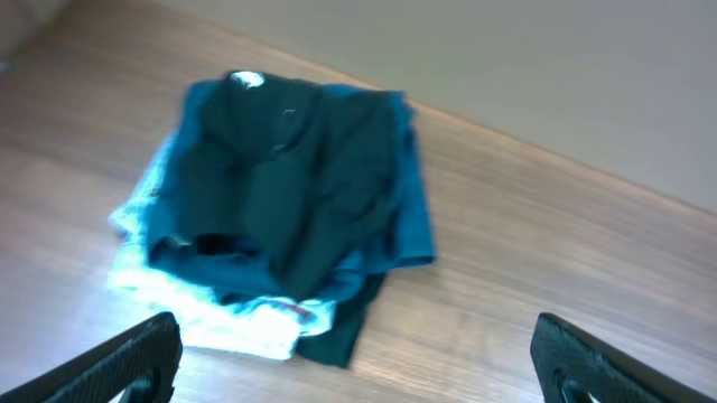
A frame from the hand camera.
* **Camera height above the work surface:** 41.4cm
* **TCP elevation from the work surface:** 31.5cm
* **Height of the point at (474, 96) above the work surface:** 4.9cm
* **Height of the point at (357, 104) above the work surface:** 12.7cm
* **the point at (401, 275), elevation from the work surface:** 0.0cm
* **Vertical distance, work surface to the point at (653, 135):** 9.9cm
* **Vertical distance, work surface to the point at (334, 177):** 13.5cm
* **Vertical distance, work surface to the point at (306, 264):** 11.8cm
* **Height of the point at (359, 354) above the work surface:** 0.0cm
